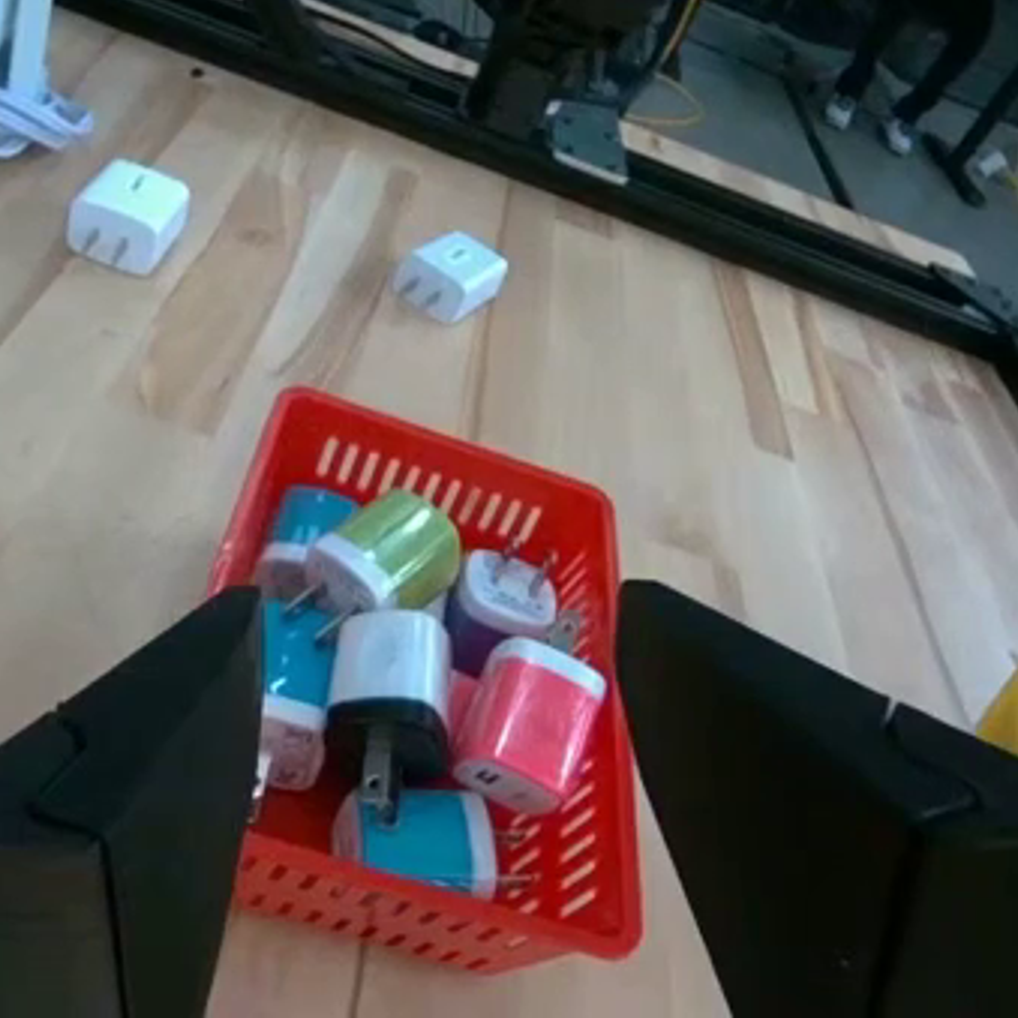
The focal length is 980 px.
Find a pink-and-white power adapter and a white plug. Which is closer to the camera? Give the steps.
Pink-and-white power adapter: pixel (539, 698), depth ≈ 24.7 cm
White plug: pixel (130, 205), depth ≈ 41.6 cm
Comparison: 24.7 < 41.6
Answer: pink-and-white power adapter
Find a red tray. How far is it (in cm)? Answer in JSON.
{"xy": [337, 445], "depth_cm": 31.3}
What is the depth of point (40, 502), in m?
0.32
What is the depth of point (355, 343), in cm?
44.1
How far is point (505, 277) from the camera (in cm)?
52.8
